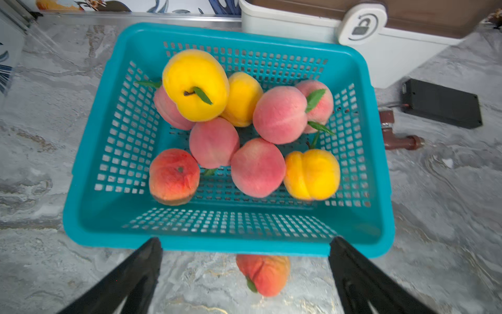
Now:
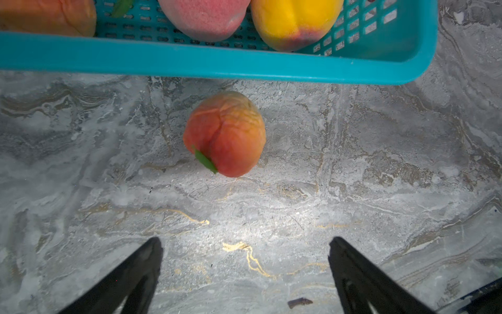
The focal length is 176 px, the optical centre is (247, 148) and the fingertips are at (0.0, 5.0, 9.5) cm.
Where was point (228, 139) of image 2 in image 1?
[266, 273]
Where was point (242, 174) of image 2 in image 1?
[273, 295]
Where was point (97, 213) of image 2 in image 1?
[173, 304]
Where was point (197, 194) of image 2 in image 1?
[238, 298]
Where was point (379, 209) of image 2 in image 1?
out of view
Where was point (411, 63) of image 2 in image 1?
[379, 246]
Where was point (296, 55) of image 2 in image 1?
[307, 243]
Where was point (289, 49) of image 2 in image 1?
[305, 202]
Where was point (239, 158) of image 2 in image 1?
[272, 285]
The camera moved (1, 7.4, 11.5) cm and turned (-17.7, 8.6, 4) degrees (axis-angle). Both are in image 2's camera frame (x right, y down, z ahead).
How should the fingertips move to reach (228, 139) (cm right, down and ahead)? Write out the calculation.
Same point in image 1: (266, 273)
Lens distortion: small, but non-square pixels can throw off triangulation
Estimated depth ≈ 12.6 cm
Right of the camera = (x - centre x) × depth / focal length = (228 - 247) × 12.6 / 176 = -1.4 cm
Down from the camera = (y - centre y) × depth / focal length = (139 - 148) × 12.6 / 176 = -0.6 cm
From the fingertips = (right, down, depth) - fingertips = (-1.4, -0.6, 12.6) - (0.0, 5.0, 9.5) = (-1.4, -5.6, 3.1) cm
Between the fingers? no
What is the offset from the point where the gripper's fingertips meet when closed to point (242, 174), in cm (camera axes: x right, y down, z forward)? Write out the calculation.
Same point in image 1: (273, 295)
Lens distortion: small, but non-square pixels can throw off triangulation
Estimated depth ≈ 14.2 cm
Right of the camera ≈ -0.4 cm
Down from the camera ≈ 1.9 cm
From the fingertips = (right, down, depth) - fingertips = (-0.4, 1.9, 14.2) - (0.0, 5.0, 9.5) = (-0.4, -3.1, 4.7) cm
Between the fingers? no
